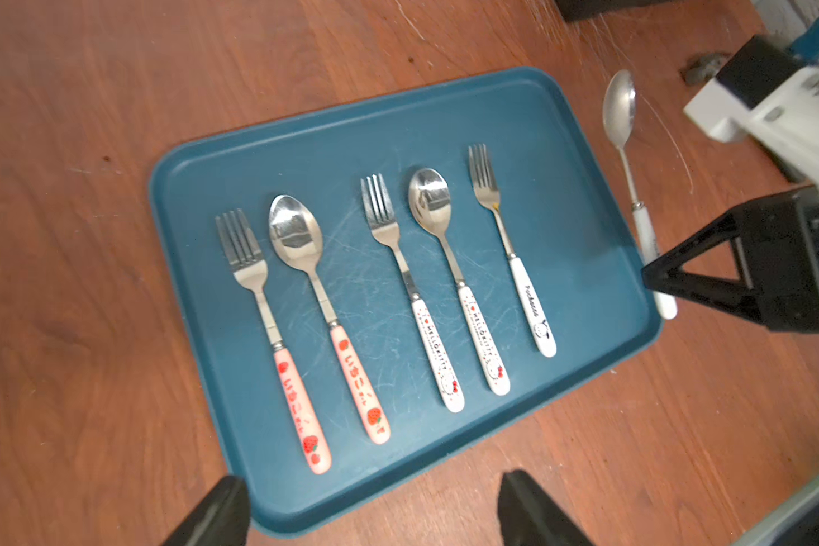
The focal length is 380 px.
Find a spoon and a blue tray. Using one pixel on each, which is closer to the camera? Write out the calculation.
Spoon: pixel (294, 225), depth: about 27.4 cm
Blue tray: pixel (309, 155), depth: about 30.7 cm
Compare the depths: 27.4 < 30.7
Answer: spoon
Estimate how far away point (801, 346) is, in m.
0.383
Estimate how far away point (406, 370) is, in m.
0.286
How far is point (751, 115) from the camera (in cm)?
23.0
